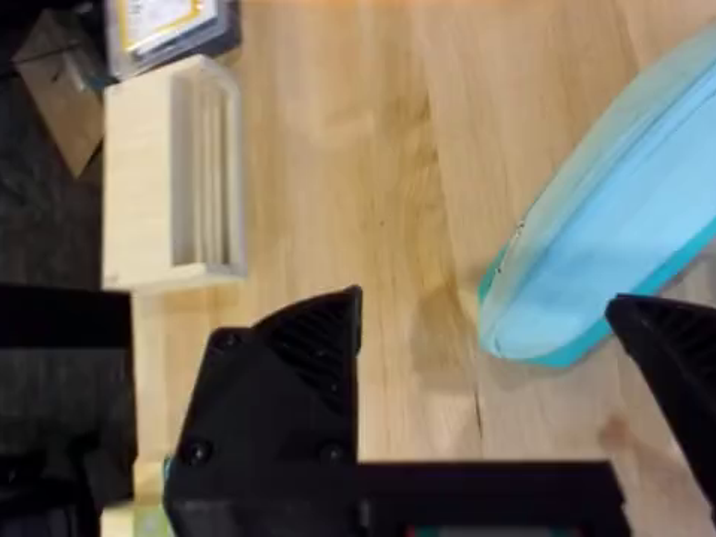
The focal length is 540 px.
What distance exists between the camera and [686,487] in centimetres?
30.0

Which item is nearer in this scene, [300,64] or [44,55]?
[300,64]

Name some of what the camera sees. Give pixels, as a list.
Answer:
- bag [667, 185]

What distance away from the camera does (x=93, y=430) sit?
166.5 cm

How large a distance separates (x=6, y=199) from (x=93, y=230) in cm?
49.5

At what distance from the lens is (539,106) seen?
1.214 feet

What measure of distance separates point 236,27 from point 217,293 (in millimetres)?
238

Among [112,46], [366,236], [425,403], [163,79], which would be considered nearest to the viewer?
[425,403]

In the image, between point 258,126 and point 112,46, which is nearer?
point 258,126

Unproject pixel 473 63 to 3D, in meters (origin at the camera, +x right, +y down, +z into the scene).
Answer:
(0.084, -0.149, 0.396)

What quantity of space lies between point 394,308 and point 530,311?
141 millimetres

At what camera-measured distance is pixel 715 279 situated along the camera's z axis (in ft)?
1.02

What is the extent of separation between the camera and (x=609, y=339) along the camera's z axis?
1.078 feet

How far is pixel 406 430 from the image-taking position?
37.4 centimetres

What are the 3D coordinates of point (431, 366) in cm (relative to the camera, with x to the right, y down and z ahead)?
(5.1, 6.7, 37.4)

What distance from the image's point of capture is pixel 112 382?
167.1 centimetres

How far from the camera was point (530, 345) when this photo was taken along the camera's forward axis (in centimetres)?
27.8
